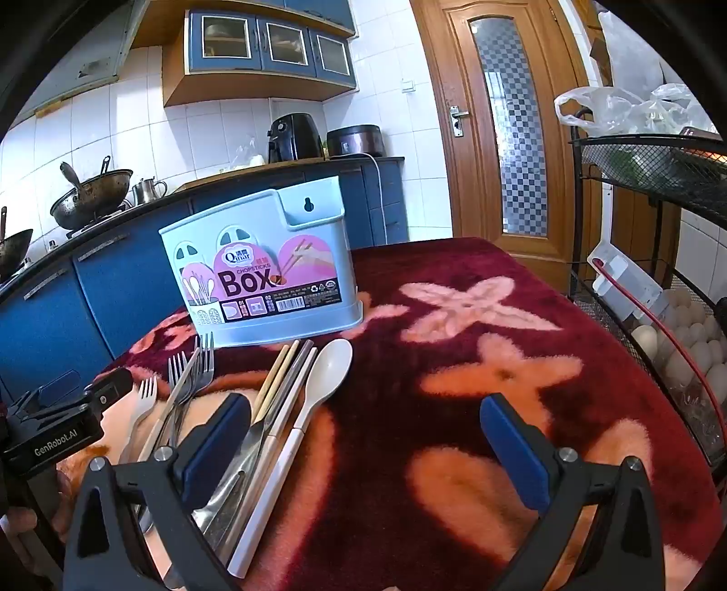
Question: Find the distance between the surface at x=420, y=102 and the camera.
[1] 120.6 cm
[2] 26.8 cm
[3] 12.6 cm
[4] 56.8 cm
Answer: 1

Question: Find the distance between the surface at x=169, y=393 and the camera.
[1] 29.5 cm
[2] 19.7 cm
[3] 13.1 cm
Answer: 2

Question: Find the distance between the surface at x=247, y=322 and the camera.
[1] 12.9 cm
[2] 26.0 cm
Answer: 2

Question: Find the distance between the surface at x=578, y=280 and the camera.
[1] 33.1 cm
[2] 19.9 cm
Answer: 1

